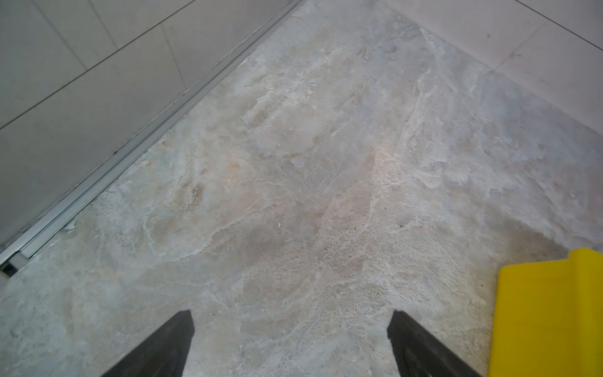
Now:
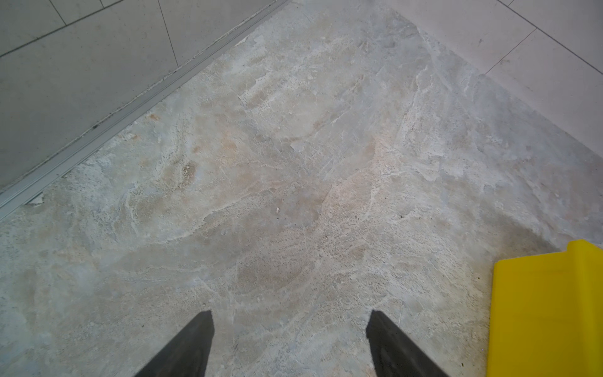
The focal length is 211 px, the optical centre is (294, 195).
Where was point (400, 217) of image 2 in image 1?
[400, 226]
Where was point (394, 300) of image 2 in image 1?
[393, 309]
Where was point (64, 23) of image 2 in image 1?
[85, 68]
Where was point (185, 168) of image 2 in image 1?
[194, 190]
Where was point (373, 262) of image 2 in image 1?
[372, 272]
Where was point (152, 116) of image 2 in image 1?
[163, 143]
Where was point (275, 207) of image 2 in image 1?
[277, 223]
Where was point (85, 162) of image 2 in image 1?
[108, 190]
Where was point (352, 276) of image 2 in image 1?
[351, 286]
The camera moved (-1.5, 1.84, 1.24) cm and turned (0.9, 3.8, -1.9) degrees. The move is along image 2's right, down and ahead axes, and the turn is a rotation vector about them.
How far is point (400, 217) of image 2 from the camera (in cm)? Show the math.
In image 1: (400, 226)
Lens distortion: small
Without the rotation = (400, 226) rotated by (-0.9, -3.8, 1.9) degrees = (382, 232)
Parallax in x = 382 - 400 = -18 px
Pixels from centre = 382 - 294 = 88 px
Depth = (focal length × move right - pixels from centre × move ahead) / parallax = (211 × (-1.5) - 88 × 1.24) / (-18) = (-316.5 - 109.12) / (-18) = -425.62 / (-18) = 23.6 cm
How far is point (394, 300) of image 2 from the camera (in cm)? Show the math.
In image 1: (393, 309)
Lens distortion: small, but non-square pixels can throw off triangulation
Estimated depth ≈ 20.4 cm
